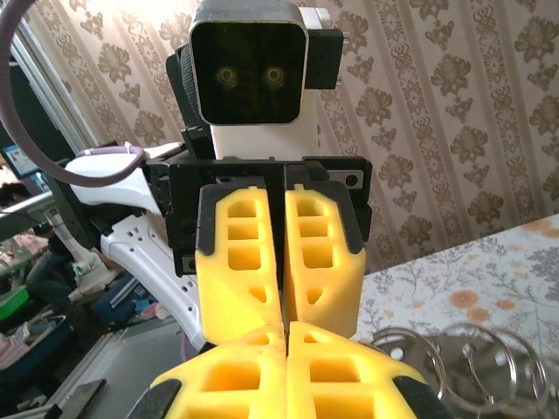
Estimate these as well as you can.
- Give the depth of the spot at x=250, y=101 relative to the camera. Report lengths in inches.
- 5.4 in.
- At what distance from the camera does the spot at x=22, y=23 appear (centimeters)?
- 63.3 cm.
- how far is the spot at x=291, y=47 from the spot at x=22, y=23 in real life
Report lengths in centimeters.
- 76.4 cm.
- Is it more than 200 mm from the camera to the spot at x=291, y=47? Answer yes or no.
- No.
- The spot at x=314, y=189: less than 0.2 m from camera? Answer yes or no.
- Yes.
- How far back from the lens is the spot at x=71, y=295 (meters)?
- 1.252 m.
